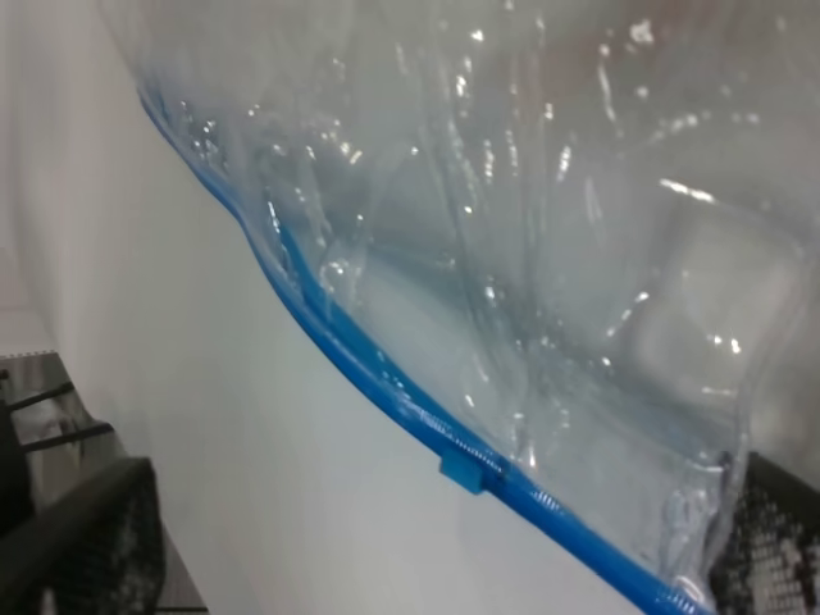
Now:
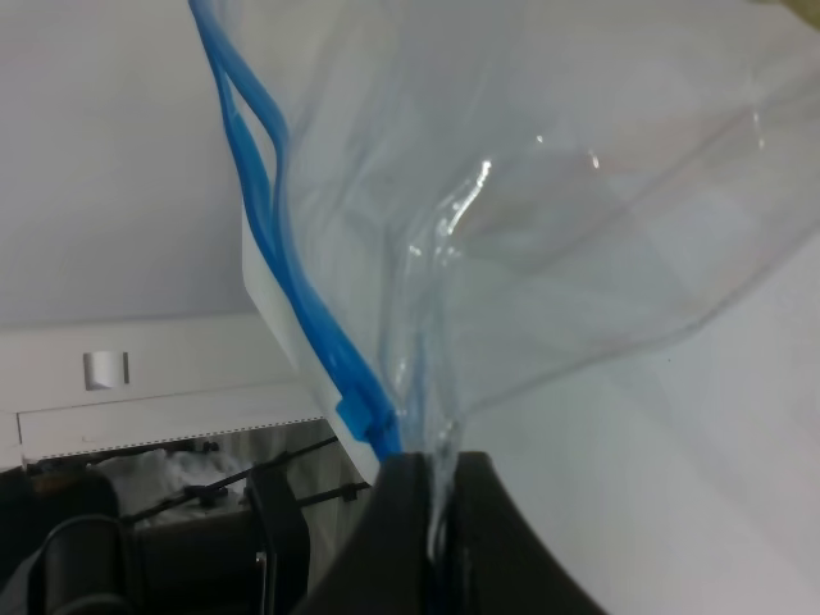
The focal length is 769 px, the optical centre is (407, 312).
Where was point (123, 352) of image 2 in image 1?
out of view
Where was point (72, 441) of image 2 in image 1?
out of view
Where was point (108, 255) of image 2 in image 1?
out of view
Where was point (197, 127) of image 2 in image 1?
out of view
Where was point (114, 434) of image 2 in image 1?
out of view
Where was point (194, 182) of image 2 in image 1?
out of view
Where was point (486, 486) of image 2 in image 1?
on the gripper
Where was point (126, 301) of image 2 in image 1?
out of view
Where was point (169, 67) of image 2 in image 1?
out of view
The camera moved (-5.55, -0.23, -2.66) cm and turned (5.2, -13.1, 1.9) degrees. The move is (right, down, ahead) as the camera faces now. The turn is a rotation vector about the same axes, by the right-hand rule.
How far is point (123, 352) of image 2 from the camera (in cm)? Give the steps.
Same point in image 1: out of view, so can't triangulate
Depth by eye ≈ 155.2 cm
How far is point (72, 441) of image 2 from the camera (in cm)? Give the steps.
Same point in image 1: out of view, so can't triangulate
Depth by eye ≈ 163.2 cm
